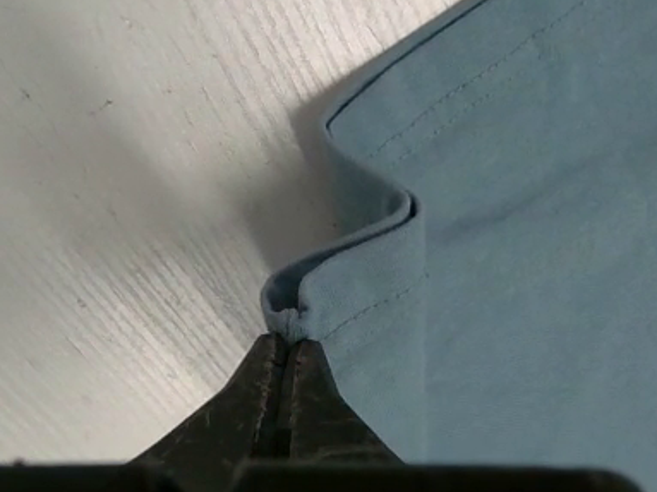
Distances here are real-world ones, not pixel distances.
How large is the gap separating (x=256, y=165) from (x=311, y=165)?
1.5 centimetres

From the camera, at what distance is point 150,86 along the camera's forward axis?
16.8 cm

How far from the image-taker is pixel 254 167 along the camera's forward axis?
182 millimetres

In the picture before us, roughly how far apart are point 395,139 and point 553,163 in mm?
52

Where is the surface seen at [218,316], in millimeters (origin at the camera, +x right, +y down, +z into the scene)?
(-32, 21, 195)

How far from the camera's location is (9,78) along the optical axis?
15.9 cm

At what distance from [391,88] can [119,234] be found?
0.271 ft

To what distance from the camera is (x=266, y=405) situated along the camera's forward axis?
10.1 centimetres

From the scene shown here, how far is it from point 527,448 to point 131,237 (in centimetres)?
16.3

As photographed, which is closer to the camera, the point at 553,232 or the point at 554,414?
the point at 553,232

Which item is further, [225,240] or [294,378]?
[225,240]

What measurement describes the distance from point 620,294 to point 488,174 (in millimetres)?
71

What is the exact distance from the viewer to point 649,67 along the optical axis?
20.2cm

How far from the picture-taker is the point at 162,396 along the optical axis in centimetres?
20.0

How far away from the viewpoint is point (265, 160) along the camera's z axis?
7.16 inches

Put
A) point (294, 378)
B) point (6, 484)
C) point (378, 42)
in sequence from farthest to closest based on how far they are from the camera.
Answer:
point (378, 42) > point (294, 378) > point (6, 484)

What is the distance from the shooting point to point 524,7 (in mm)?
184

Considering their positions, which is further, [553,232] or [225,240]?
[553,232]

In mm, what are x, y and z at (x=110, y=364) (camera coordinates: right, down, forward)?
(-63, 34, 192)

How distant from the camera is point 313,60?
0.176 m

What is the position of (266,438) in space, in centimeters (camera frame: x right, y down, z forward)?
(-0.8, 2.6, 8.9)

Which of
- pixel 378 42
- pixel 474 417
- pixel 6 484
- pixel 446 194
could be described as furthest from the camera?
pixel 474 417

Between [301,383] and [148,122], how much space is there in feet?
0.296
